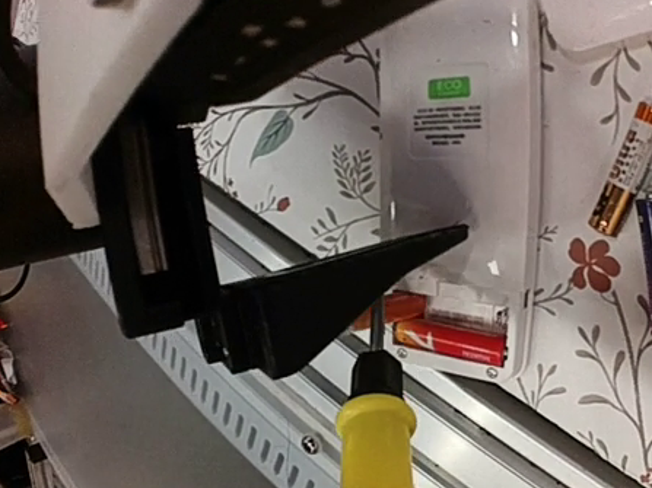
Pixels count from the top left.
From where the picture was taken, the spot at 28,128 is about 9.3 centimeters away.
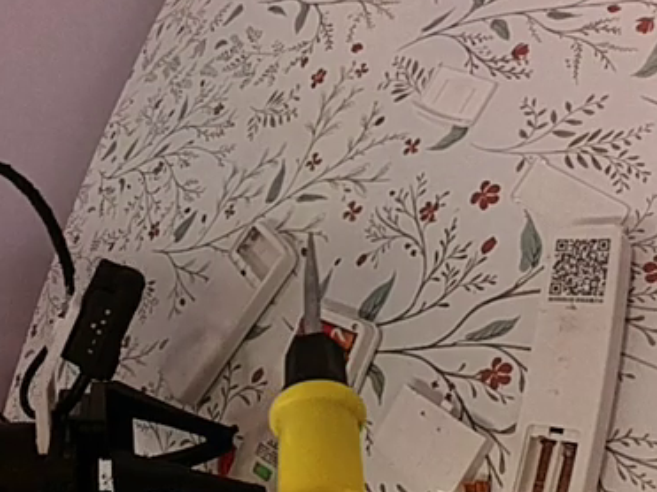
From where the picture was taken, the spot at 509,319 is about 27.8 centimeters away.
